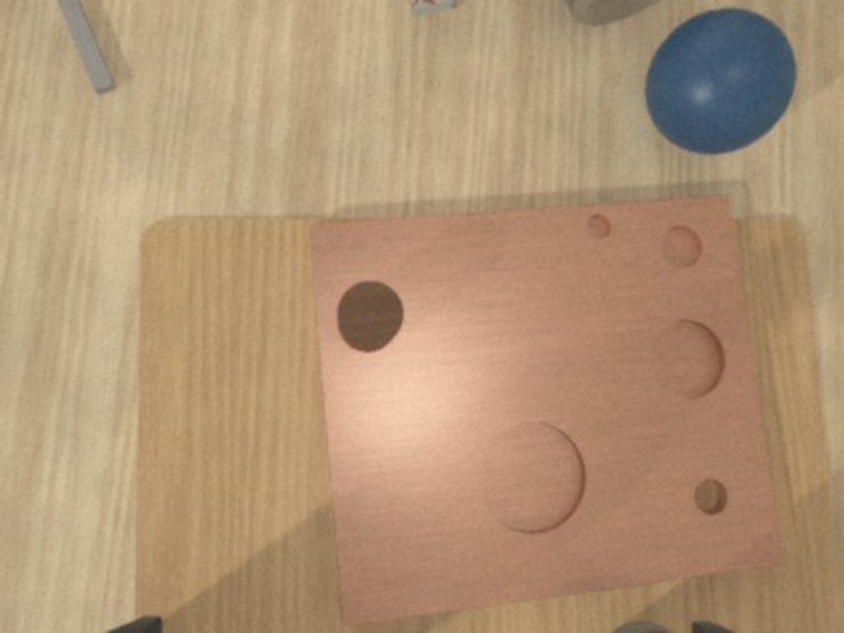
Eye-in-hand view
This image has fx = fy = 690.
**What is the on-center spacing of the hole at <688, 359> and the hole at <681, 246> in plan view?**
roughly 6cm

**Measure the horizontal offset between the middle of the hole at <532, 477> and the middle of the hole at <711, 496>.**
roughly 9cm

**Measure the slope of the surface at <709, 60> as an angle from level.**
roughly 36°

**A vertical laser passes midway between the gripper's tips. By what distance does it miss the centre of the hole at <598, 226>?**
roughly 16cm

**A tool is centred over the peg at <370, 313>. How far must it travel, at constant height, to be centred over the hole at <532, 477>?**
roughly 11cm

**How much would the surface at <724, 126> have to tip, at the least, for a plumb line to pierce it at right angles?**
roughly 62°

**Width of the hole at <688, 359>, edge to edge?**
roughly 4cm

